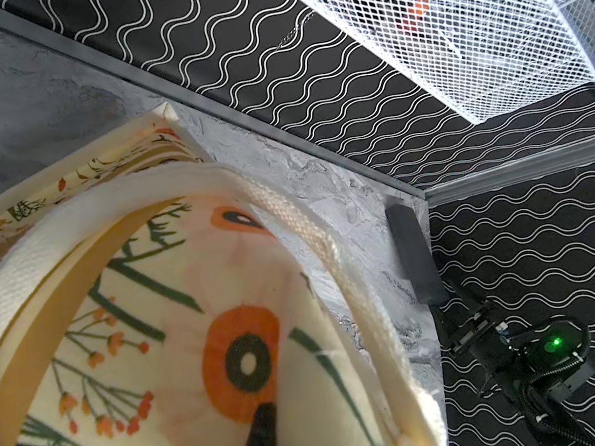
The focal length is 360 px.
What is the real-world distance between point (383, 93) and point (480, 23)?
0.31 meters

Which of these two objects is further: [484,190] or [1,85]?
[484,190]

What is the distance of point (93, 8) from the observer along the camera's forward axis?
1.356 feet

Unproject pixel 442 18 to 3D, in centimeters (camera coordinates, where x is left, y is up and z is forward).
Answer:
(-10.3, 13.6, 26.0)

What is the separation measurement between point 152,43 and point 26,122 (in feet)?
0.58

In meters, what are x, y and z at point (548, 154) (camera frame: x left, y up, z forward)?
(-0.503, 0.128, 0.739)

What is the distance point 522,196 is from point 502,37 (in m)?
0.61

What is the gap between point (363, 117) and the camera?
2.055ft

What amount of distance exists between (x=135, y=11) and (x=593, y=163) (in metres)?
0.81

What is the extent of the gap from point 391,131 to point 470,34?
39.3 centimetres

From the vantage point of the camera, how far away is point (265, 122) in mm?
620

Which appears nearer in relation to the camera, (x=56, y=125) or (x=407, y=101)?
(x=56, y=125)

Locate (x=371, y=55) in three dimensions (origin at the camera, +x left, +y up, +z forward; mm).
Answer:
(-100, 216, 501)

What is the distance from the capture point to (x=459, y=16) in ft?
0.85

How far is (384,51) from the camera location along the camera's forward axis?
29.0cm

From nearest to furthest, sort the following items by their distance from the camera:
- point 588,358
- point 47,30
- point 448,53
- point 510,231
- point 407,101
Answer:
point 448,53
point 47,30
point 407,101
point 588,358
point 510,231

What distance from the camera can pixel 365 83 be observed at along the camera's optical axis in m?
0.55

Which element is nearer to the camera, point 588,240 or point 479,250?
point 588,240

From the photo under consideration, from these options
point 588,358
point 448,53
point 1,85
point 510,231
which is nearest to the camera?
point 448,53

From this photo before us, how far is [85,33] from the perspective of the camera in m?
0.44

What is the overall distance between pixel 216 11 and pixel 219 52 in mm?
61

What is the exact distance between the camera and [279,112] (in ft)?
1.97

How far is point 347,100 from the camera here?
58.2 cm
